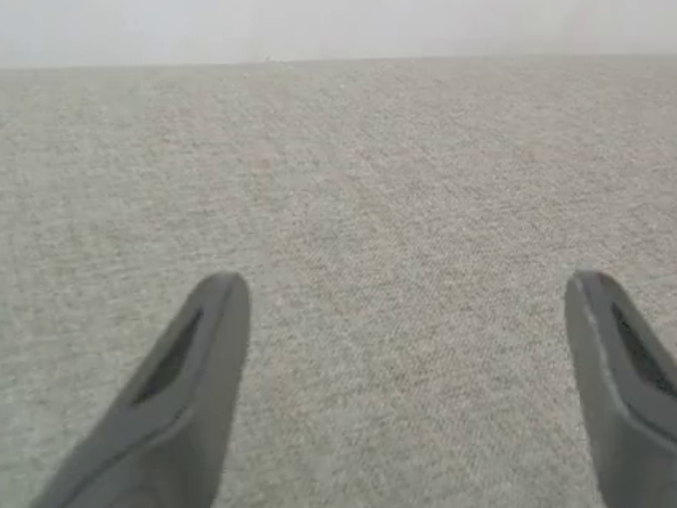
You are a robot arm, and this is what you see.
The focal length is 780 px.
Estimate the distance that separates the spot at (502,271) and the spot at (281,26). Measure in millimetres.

My estimate is 318 millimetres.

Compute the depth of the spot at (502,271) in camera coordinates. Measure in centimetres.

About 18.6 centimetres.

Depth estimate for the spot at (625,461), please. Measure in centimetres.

Approximately 8.1 centimetres.

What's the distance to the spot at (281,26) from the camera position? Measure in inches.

Roughly 18.3 inches.

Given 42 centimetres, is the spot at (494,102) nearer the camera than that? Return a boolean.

True

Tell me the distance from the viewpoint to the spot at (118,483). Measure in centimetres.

Maybe 7.7 centimetres.

